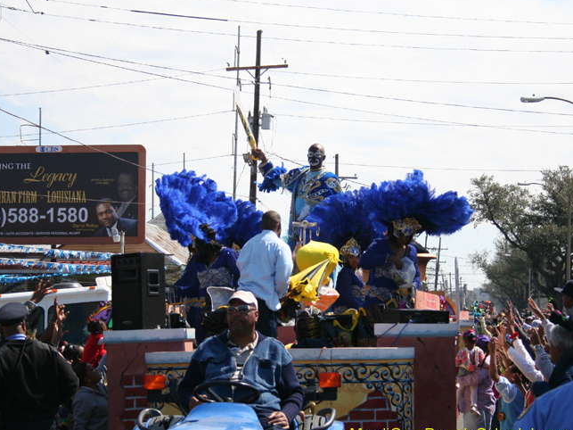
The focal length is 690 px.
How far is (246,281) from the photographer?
6879mm

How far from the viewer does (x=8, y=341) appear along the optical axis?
5.14 m

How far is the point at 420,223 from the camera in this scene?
8735mm

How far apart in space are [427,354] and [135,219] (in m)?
26.3

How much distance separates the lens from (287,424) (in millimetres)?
4330

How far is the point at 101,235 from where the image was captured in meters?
32.0

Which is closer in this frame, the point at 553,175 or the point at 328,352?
the point at 328,352

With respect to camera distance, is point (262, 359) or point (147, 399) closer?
point (262, 359)

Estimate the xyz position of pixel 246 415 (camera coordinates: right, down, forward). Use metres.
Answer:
(-0.23, 1.14, 3.95)

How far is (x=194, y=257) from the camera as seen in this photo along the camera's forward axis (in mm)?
8926

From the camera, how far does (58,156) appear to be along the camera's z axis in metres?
32.2

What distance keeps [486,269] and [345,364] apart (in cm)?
7009

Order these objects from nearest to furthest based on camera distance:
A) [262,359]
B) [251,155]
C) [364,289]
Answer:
[262,359] < [364,289] < [251,155]

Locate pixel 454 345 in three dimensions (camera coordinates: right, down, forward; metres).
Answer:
(1.61, 1.25, 6.66)

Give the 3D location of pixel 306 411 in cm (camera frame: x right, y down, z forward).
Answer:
(17, 172, 608)

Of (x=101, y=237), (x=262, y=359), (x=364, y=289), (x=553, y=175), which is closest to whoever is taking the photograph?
(x=262, y=359)

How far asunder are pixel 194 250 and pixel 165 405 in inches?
118

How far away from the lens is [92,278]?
24.0 metres

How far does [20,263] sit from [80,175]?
1130 centimetres

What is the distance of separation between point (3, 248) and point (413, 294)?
66.2 ft

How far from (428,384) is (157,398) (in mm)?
2597

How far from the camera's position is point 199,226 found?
29.7 ft
